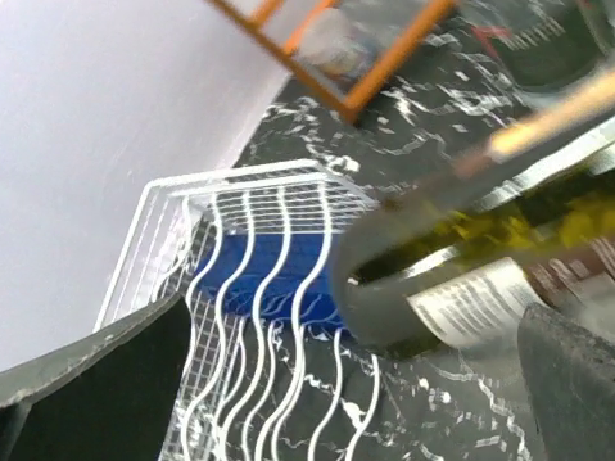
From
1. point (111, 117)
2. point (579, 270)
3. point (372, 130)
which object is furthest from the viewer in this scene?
point (111, 117)

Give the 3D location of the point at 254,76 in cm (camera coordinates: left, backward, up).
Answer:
(6.5, -72.2, 19.6)

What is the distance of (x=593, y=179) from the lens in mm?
174

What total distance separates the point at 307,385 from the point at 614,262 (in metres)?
0.355

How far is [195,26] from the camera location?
0.664m

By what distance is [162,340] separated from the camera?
5.25 inches

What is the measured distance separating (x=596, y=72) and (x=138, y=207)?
53.1cm

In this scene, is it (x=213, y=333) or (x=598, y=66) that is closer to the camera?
(x=598, y=66)

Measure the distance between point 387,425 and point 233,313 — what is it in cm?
19.2

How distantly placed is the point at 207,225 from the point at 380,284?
0.501m

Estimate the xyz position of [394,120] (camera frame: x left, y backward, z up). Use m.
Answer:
(-0.087, -0.546, 0.109)

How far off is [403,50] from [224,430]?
0.413 m

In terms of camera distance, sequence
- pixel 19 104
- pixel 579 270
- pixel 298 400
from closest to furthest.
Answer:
pixel 579 270, pixel 298 400, pixel 19 104

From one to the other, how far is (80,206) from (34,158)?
72 millimetres

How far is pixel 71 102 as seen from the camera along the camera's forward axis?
2.043 ft

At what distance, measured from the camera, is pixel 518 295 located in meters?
0.191

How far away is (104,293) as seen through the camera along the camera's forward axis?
28.21 inches

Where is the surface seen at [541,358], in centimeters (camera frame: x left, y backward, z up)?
(-5.5, -12.4, -3.0)

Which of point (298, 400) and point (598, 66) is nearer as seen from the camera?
point (598, 66)

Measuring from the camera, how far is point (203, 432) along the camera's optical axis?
21.81 inches

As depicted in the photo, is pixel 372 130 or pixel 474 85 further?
pixel 372 130

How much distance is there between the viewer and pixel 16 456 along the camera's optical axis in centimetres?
7.8

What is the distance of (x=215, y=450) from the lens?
21.02 inches
